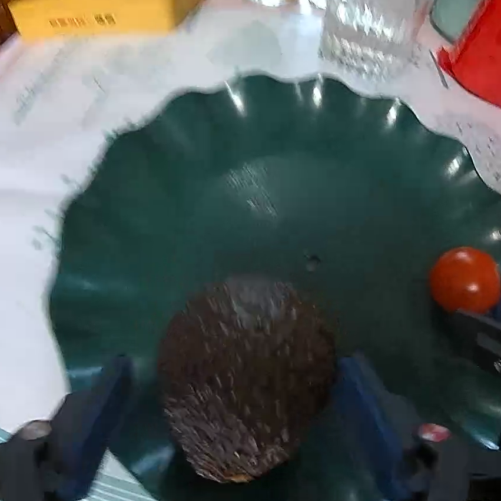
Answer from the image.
<question>In a swap of the pebbly dark avocado and the smooth red tomato at 463,278, is the smooth red tomato at 463,278's trip across the image toward the right or left?
(a) right (b) left</question>
<answer>b</answer>
<question>Reading the image line by line, starting at the top like a page of text, which of the smooth red tomato at 463,278 or the pebbly dark avocado comes later?
(a) the pebbly dark avocado (b) the smooth red tomato</question>
<answer>a</answer>
<question>Measured horizontally, which is nearer the right border of the photo: the pebbly dark avocado or the smooth red tomato at 463,278?
(a) the smooth red tomato (b) the pebbly dark avocado</question>
<answer>a</answer>
